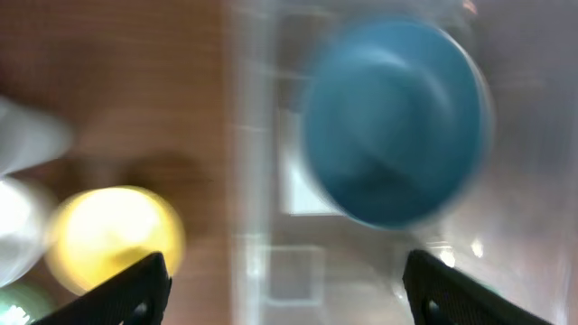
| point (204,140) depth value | 34.3 centimeters |
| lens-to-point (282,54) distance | 34.1 centimeters |
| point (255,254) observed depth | 36.2 centimeters |
